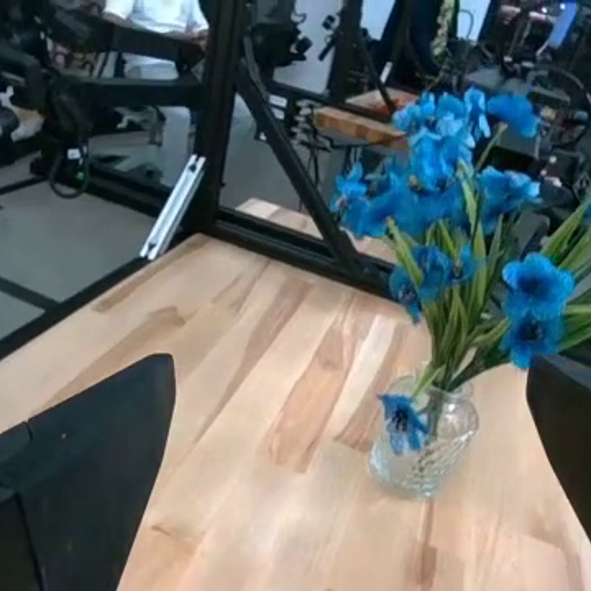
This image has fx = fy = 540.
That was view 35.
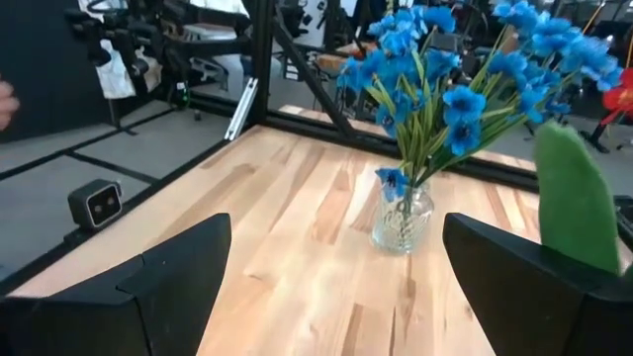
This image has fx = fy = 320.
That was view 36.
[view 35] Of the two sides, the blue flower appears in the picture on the right.
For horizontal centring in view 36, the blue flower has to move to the left.
